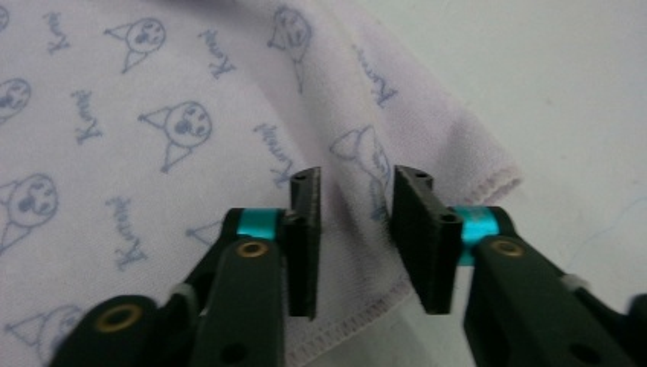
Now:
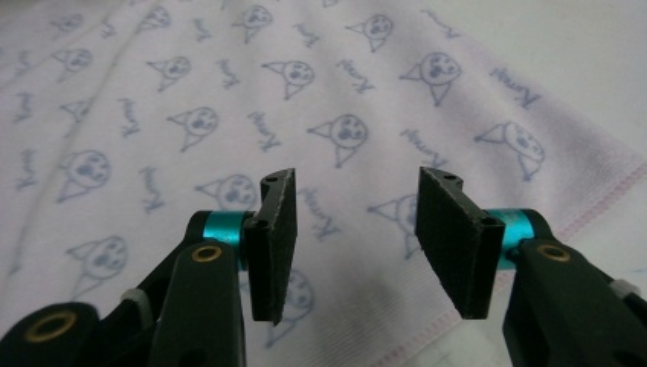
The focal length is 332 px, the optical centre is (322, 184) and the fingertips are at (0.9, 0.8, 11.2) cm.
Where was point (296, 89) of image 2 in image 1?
[139, 58]
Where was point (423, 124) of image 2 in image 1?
[283, 117]
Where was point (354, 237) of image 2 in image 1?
[161, 268]
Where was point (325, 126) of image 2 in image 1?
[162, 112]
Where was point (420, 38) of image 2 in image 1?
out of view
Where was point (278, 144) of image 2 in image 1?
[99, 135]
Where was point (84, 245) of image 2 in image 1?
out of view
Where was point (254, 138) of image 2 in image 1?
[71, 124]
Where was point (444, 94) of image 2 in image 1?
[308, 76]
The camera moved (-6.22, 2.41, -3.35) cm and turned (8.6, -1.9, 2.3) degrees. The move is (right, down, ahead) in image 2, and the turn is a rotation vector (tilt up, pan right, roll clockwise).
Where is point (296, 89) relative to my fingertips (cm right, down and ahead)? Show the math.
Same point in image 1: (139, 58)
Lens distortion: small
With the camera's turn undone = (139, 58) rotated by (-8.6, 1.9, -2.3) degrees = (157, 121)
Disparity in x = 157 - 296 = -139 px
Pixels from centre = 157 - 322 = -165 px
Depth = (focal length * move right - pixels from centre * move ahead) / disparity = (332 * (-6.22) - (-165) * (-3.35)) / (-139) = (-2065.04 - 552.75) / (-139) = -2617.79 / (-139) = 18.8 cm
Right of the camera = (x - centre x) * depth / focal length = (296 - 322) * 18.8 / 332 = -1.5 cm
Down from the camera = (y - centre y) * depth / focal length = (89 - 184) * 18.8 / 332 = -5.4 cm
Offset = (right, down, depth) - fingertips = (-1.5, -5.4, 18.8) - (0.9, 0.8, 11.2) = (-2.4, -6.2, 7.6) cm
Between the fingers? no
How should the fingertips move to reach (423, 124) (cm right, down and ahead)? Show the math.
Same point in image 1: (283, 117)
Lens distortion: small
With the camera's turn undone = (283, 117) rotated by (-8.6, 1.9, -2.3) degrees = (293, 169)
Disparity in x = 293 - 423 = -130 px
Pixels from centre = 293 - 322 = -29 px
Depth = (focal length * move right - pixels from centre * move ahead) / disparity = (332 * (-6.22) - (-29) * (-3.35)) / (-130) = (-2065.04 - 97.15) / (-130) = -2162.19 / (-130) = 16.6 cm
Right of the camera = (x - centre x) * depth / focal length = (423 - 322) * 16.6 / 332 = 5.1 cm
Down from the camera = (y - centre y) * depth / focal length = (124 - 184) * 16.6 / 332 = -3.0 cm
Offset = (right, down, depth) - fingertips = (5.1, -3.0, 16.6) - (0.9, 0.8, 11.2) = (4.2, -3.8, 5.4) cm
Between the fingers? no
